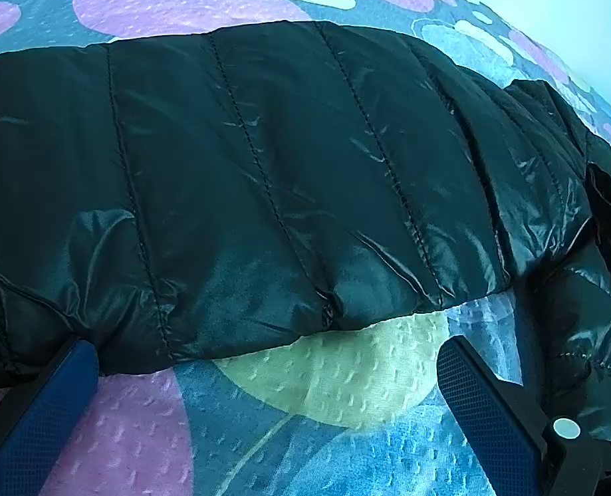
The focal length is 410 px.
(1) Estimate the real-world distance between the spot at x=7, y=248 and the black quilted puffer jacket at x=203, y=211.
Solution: 6.0 cm
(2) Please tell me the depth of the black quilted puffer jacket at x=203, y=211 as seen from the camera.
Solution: 12.4 cm
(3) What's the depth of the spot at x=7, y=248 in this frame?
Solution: 9.0 cm
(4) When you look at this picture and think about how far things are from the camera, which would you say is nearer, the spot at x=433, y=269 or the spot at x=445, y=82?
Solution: The spot at x=433, y=269
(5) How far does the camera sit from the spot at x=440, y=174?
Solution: 16.4 cm
